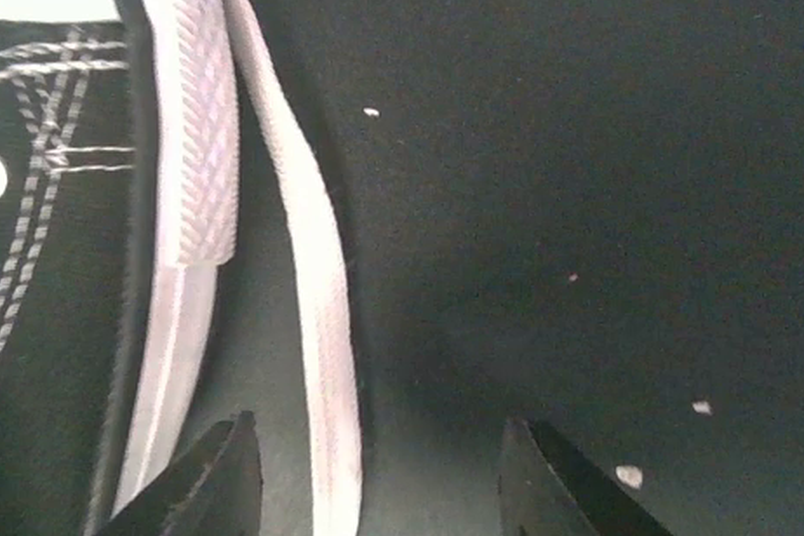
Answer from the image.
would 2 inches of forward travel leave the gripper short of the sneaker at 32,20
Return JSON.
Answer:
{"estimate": false}
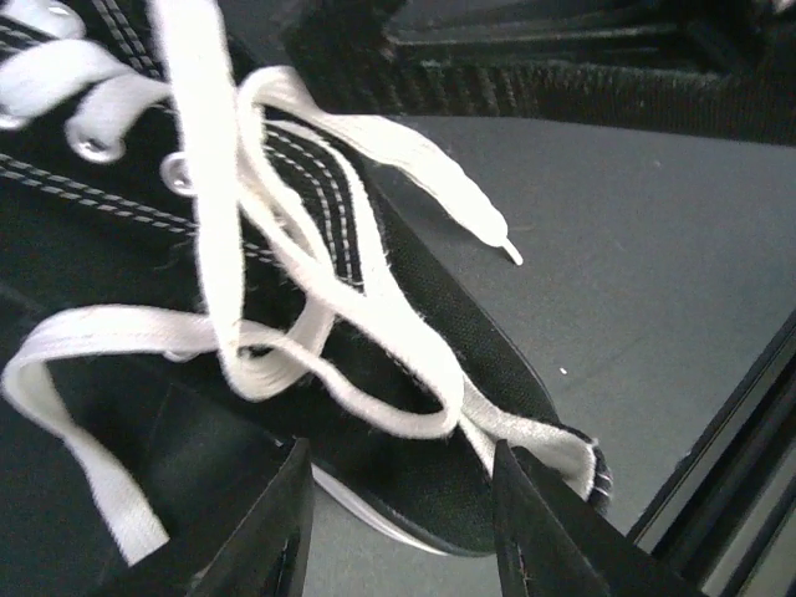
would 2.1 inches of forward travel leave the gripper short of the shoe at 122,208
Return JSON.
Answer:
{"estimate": false}
